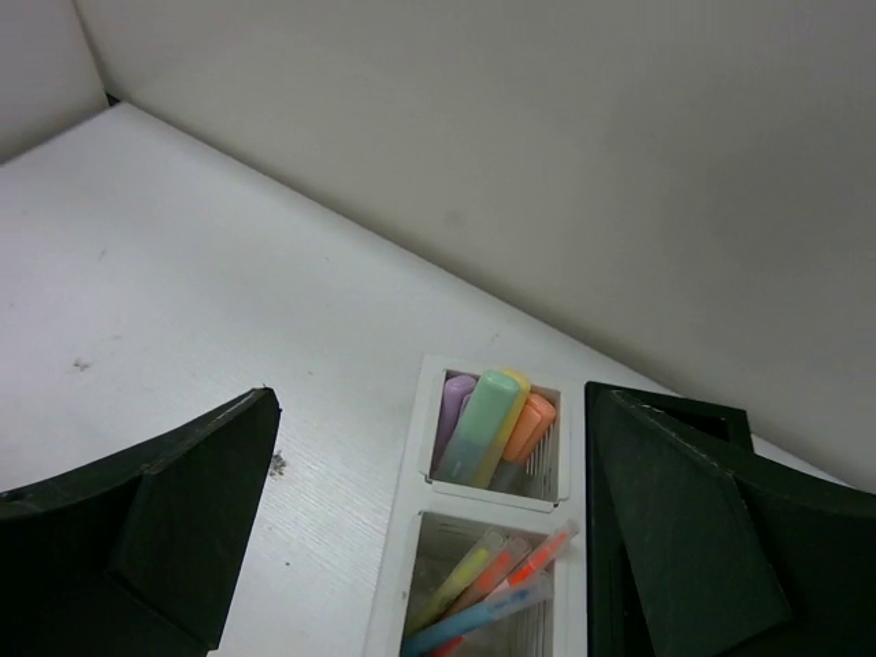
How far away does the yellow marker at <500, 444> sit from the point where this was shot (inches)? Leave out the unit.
13.2
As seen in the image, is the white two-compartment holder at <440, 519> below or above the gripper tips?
below
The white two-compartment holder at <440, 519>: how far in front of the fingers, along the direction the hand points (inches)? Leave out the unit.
1.3
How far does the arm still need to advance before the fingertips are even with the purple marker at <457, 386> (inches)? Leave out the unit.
4.3
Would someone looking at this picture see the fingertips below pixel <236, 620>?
no
